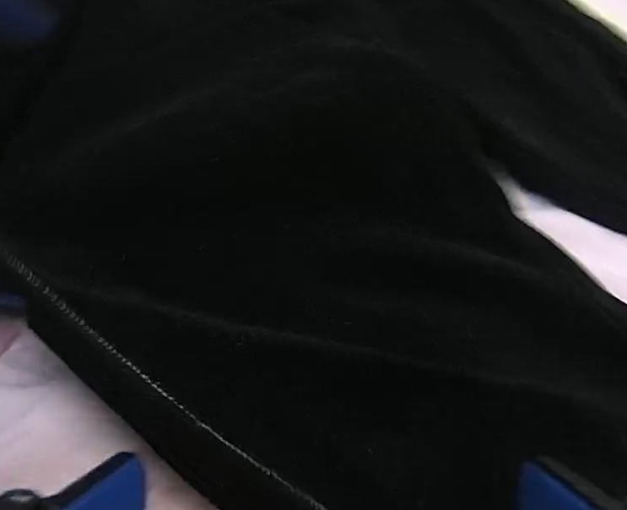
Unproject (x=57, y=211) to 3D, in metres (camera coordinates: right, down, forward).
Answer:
(-0.158, -0.029, 0.356)

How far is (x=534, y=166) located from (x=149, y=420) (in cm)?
37.1

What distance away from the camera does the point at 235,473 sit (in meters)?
0.312

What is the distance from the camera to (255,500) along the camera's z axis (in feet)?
1.014

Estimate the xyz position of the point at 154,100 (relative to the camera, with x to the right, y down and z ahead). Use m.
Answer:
(-0.110, -0.109, 0.410)

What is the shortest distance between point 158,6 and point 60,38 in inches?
3.40

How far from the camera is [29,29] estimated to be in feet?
0.774

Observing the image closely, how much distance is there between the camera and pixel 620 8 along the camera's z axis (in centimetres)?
61.1

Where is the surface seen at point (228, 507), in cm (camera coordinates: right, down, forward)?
(-4.7, 13.5, 31.0)

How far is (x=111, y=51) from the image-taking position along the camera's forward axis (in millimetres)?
414

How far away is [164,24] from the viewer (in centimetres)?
44.0

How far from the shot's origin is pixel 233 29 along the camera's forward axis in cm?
46.2

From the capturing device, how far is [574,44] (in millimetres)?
591

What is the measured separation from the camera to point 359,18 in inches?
20.48

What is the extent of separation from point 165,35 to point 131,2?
43 mm
